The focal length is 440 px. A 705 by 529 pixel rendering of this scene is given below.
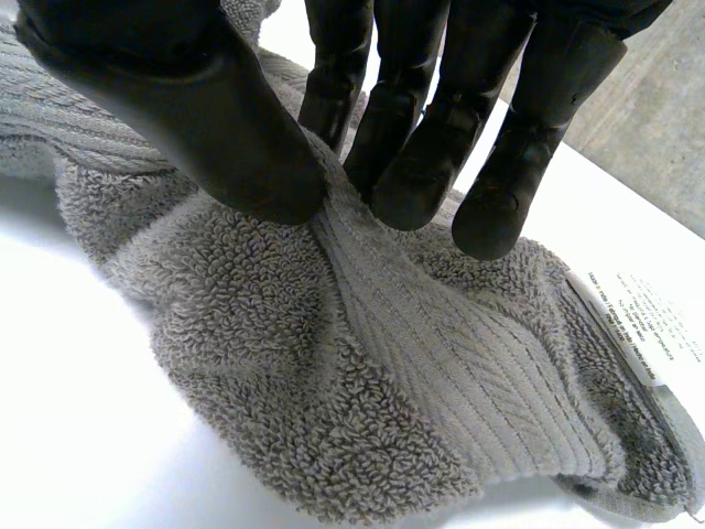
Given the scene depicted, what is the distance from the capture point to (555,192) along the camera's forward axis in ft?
1.494

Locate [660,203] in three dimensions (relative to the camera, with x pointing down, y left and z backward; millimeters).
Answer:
(-78, -425, -586)

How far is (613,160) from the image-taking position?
0.619m

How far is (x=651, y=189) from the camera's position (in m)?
0.591

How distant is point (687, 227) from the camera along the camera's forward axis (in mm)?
568

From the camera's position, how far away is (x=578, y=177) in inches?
21.02

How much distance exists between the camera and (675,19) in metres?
0.542

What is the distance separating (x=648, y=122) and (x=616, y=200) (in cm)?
14.4

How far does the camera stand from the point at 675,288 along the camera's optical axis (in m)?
0.392

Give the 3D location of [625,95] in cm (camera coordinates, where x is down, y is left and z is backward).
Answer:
(-22.9, -38.2, -59.3)

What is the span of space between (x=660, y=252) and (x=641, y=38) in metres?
0.317

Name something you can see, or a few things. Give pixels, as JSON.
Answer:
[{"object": "ribbed band", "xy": [441, 363]}]

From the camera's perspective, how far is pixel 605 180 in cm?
58.5
